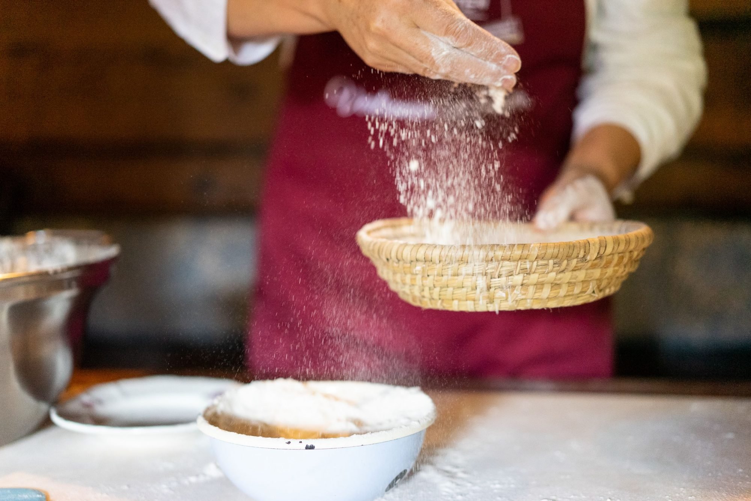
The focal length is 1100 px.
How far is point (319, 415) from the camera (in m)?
0.983
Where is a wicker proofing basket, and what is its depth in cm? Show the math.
Pixel: (504, 267)
Edge pixels: (377, 267), (637, 265)
Size in the image = √((637 - 377)² + (267 - 265)²) = 260 px
Physical size ≈ 22.8 cm
Distance from the camera = focal length · physical size / size in the image = 1100 · 22.8 / 260 = 96.5 cm
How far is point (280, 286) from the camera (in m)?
1.376
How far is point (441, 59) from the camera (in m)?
0.952
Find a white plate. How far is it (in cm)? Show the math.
Pixel: (139, 405)
Edge pixels: (51, 417), (239, 383)
Size in the image = √((239 - 51)² + (417 - 383)²) = 191 px
Physical size ≈ 19.3 cm
Distance from the camera = focal length · physical size / size in the image = 1100 · 19.3 / 191 = 111.2 cm
